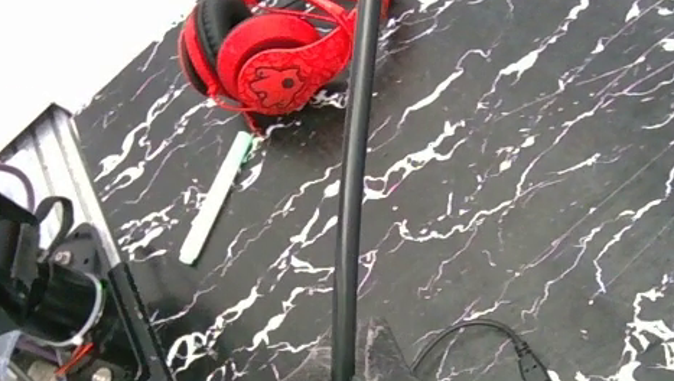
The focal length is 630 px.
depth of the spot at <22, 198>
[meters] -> Around 0.708 meters.
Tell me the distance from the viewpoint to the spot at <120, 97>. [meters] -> Looks like 0.707 meters.
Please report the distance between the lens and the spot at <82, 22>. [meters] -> Somewhere near 0.714 meters.
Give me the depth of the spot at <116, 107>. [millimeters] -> Approximately 701 millimeters.
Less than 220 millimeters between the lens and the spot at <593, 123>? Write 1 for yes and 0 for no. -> 0
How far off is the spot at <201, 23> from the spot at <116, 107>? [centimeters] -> Around 22.3 centimeters.
